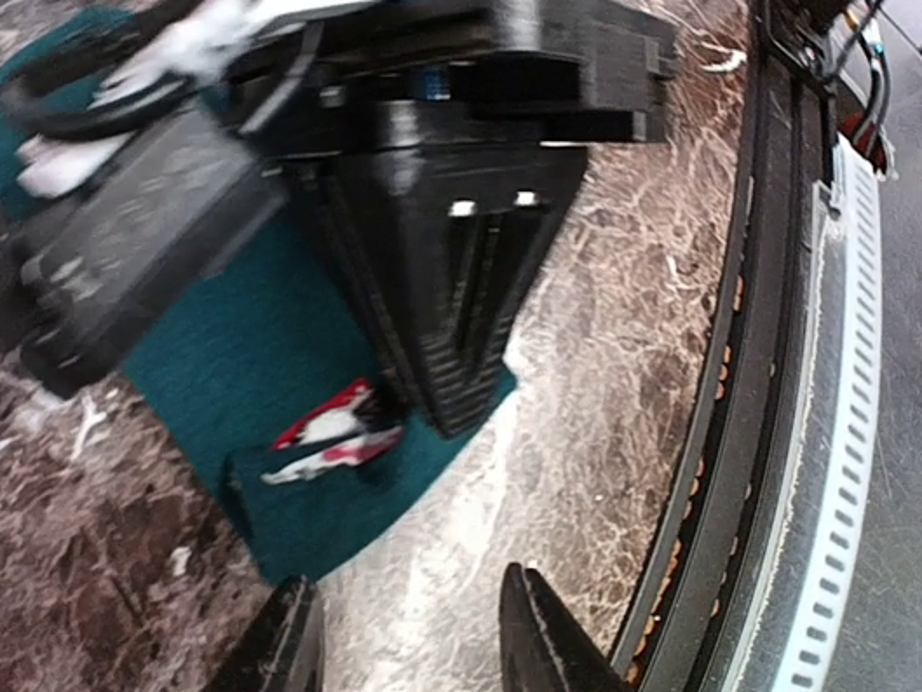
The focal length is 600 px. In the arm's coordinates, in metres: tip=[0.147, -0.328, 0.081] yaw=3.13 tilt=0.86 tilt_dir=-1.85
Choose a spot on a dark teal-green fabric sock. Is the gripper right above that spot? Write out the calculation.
Dark teal-green fabric sock: at (260, 344)
Spot straight below the gripper: (346, 570)
Gap right in the image ≈ -0.023 m
Gap up in the image ≈ 0.062 m
Image right, in the arm's axes = (cos(yaw), sin(yaw)) = (cos(3.13), sin(3.13)) = (-1.000, 0.012)
Image up, in the arm's axes = (-sin(yaw), cos(yaw)) = (-0.012, -1.000)
Move = gap right × image right + gap up × image up = -0.023 × (-1.000, 0.012) + 0.062 × (-0.012, -1.000) = (0.022, -0.062) m
Target = tip + move = (0.147, -0.328) + (0.022, -0.062) = (0.169, -0.390) m
Length of the move = √(0.022² + (-0.062)²) = 0.066 m
Lined up (within 0.02 m)? 0.066 ≥ 0.02, so no
